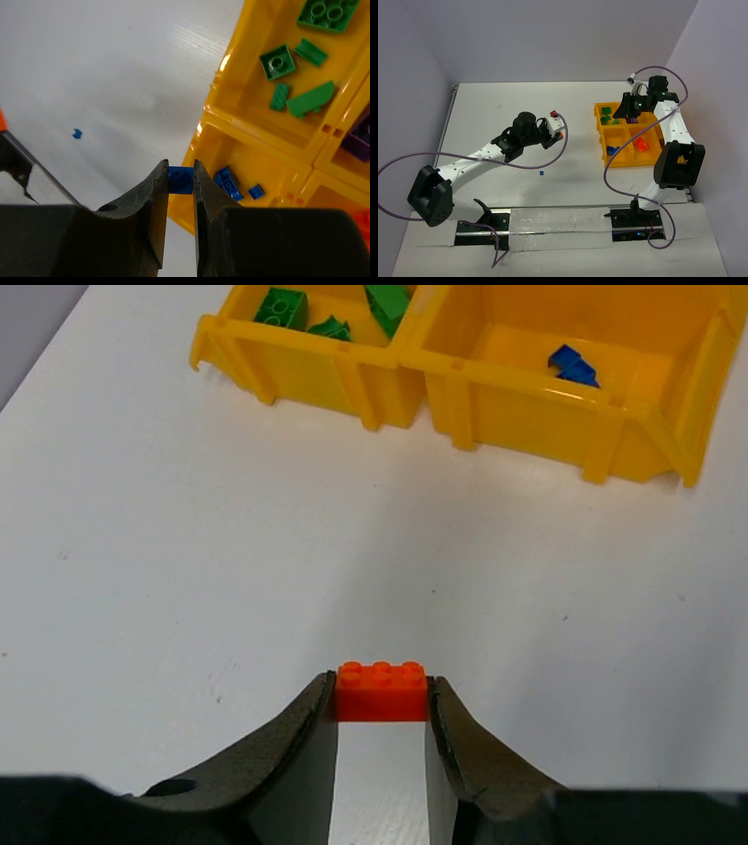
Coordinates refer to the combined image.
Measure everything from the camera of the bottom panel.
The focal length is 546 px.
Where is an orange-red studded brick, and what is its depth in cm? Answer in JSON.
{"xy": [381, 691], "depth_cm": 13.8}
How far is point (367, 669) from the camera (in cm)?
14.8
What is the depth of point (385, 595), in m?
0.353
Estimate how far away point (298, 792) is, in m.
0.088
